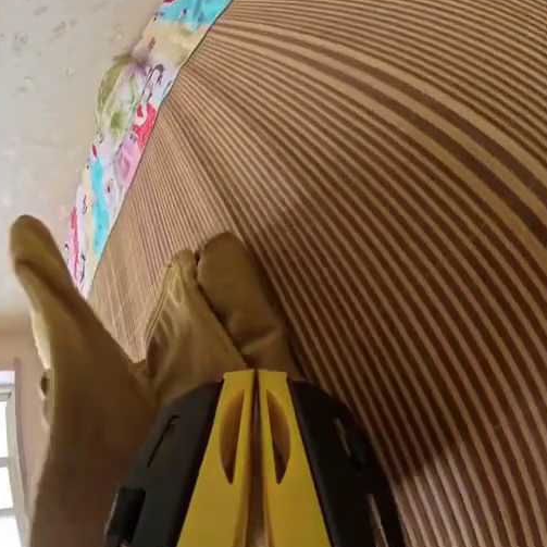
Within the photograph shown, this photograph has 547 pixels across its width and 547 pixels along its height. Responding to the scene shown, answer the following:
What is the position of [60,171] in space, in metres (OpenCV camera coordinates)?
(-0.858, -0.502, 1.115)

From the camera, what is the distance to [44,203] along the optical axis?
1172 mm

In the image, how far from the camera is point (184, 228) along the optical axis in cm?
33.1

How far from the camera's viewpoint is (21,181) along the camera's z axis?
1049 mm

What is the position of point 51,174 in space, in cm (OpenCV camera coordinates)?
(-89.6, -49.5, 110.4)

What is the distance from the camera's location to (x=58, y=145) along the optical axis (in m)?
1.040

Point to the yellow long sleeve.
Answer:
(87, 393)

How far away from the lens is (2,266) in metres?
1.254

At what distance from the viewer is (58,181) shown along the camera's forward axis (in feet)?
3.734

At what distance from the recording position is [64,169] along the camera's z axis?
112.0 centimetres

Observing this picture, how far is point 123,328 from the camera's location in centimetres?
47.7

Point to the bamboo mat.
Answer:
(490, 284)
